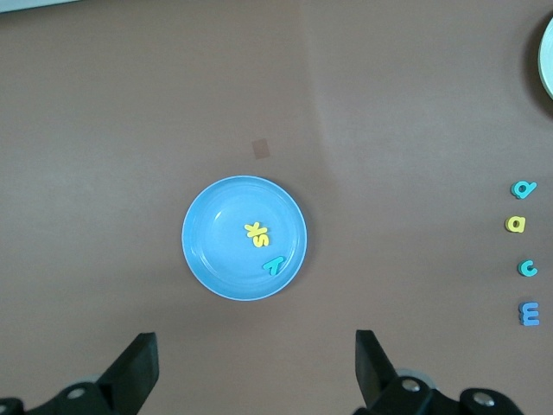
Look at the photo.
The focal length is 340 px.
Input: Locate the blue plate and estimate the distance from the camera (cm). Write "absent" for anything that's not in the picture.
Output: (215, 252), 55.0 cm
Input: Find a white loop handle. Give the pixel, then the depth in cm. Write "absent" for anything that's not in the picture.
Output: absent
